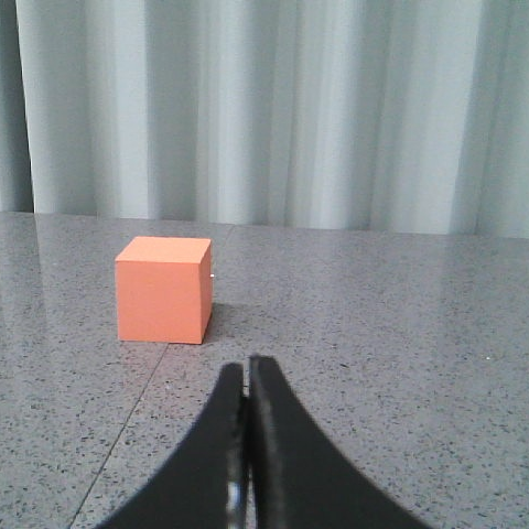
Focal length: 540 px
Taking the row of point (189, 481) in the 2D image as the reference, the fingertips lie above it.
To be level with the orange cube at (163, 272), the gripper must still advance 25.0 centimetres.
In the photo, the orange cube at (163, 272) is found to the left of the gripper.
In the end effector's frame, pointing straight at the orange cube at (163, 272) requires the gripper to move down.
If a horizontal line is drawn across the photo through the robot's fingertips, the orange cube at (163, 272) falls above it.
